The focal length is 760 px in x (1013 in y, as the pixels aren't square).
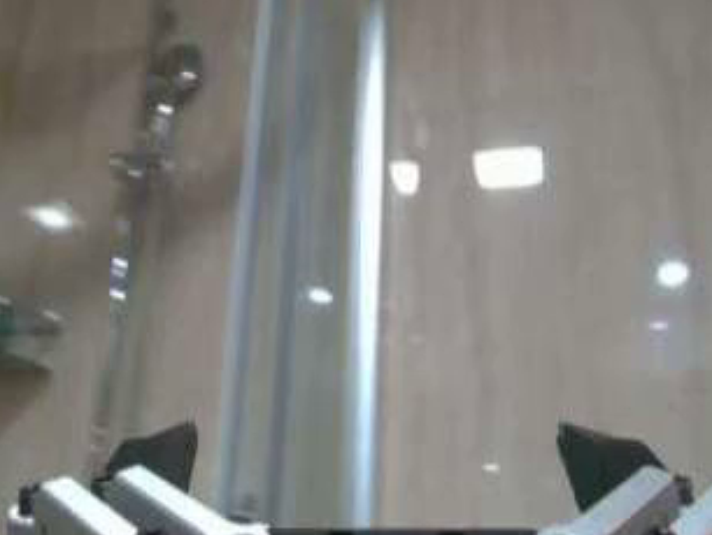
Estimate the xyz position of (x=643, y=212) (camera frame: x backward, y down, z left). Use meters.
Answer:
(-1.332, -0.074, -0.500)

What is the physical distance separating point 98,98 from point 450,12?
31.34 inches

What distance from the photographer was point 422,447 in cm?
132.0

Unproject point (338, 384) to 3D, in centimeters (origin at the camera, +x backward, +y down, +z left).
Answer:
(-123.5, 13.8, 2.7)

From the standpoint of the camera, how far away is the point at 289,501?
0.923 metres

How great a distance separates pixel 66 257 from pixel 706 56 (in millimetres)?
1296

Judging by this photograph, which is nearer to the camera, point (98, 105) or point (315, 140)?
point (315, 140)

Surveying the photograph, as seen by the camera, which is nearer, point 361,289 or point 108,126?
point 361,289

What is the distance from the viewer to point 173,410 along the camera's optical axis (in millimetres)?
1448

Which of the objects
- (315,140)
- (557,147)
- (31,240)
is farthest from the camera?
(31,240)

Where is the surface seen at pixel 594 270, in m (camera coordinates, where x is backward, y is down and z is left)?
(-1.329, 0.002, -0.413)

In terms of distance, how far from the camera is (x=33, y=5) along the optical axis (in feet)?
5.978

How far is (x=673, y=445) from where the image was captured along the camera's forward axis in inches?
48.20

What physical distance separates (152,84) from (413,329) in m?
0.732

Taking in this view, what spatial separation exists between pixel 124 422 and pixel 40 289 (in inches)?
12.55

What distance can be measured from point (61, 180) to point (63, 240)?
11.1 cm

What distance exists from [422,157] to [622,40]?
0.408m

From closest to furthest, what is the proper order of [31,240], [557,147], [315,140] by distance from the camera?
[315,140], [557,147], [31,240]

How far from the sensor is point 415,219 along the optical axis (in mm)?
1441

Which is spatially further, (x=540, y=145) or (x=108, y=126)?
(x=108, y=126)

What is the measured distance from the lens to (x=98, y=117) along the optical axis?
5.513 ft

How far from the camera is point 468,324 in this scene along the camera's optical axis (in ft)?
4.472

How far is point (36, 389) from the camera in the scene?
1530 mm
